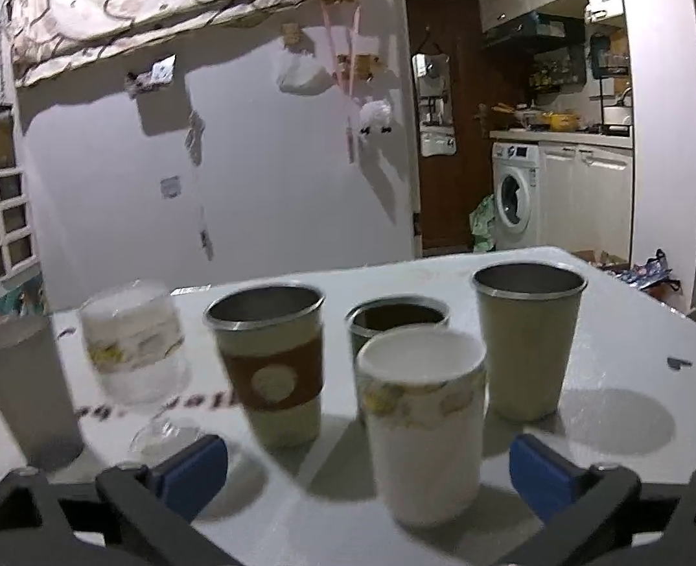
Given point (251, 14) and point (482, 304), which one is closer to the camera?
point (482, 304)

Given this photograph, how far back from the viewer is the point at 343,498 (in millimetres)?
276

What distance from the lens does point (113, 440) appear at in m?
0.353

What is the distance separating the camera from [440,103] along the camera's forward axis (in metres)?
3.273

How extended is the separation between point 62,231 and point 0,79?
1.773 ft

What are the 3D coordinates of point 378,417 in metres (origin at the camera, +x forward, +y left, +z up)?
(0.223, -0.014, -0.064)

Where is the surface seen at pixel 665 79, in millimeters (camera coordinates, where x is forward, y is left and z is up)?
(1413, -1174, 800)

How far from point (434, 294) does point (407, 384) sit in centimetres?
40.8

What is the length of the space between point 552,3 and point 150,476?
114.38 inches

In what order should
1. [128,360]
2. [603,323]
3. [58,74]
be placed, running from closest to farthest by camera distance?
[128,360] < [603,323] < [58,74]

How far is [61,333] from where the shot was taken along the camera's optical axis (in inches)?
24.01

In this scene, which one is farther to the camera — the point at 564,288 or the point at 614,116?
the point at 614,116

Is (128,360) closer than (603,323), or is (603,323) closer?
(128,360)

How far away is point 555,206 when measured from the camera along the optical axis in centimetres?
247.1

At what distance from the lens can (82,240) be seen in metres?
1.265

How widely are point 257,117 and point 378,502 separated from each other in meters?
1.150

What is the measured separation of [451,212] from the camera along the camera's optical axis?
3.465 meters

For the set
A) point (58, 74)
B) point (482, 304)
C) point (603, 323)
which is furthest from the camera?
point (58, 74)

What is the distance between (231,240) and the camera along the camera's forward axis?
51.84 inches

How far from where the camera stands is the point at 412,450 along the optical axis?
0.219 meters

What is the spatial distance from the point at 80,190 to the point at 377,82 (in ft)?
2.903

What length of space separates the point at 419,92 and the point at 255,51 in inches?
91.68

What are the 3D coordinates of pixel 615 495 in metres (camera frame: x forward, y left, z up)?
(0.071, -0.048, -0.037)
